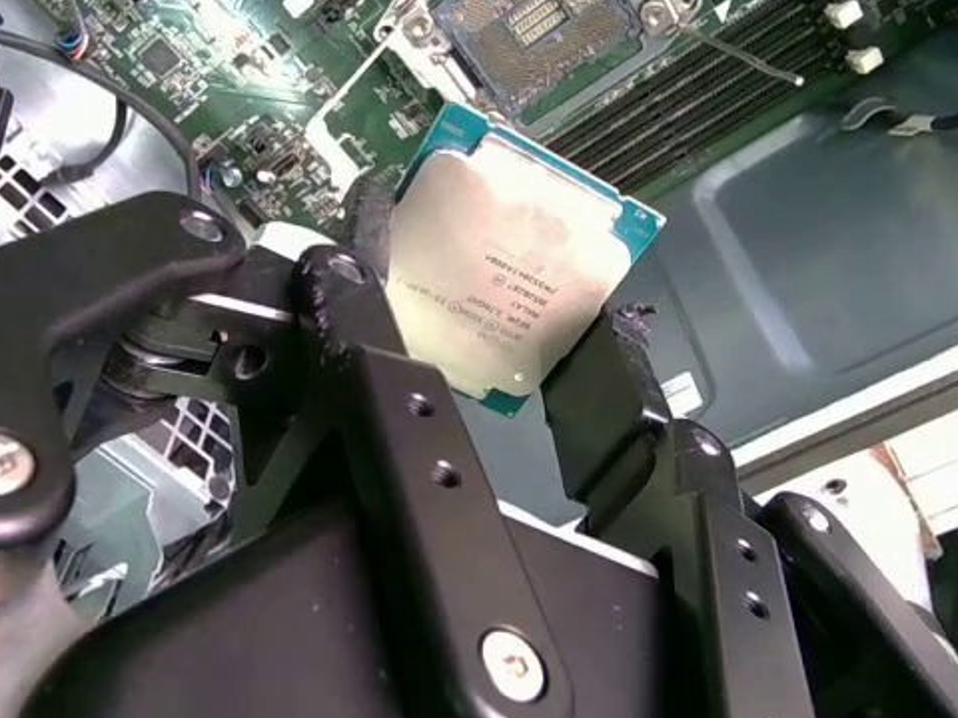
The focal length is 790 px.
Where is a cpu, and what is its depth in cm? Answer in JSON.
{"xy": [519, 274], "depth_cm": 14.3}
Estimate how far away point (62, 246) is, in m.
0.089
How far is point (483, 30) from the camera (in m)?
0.286
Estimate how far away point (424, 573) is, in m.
0.067
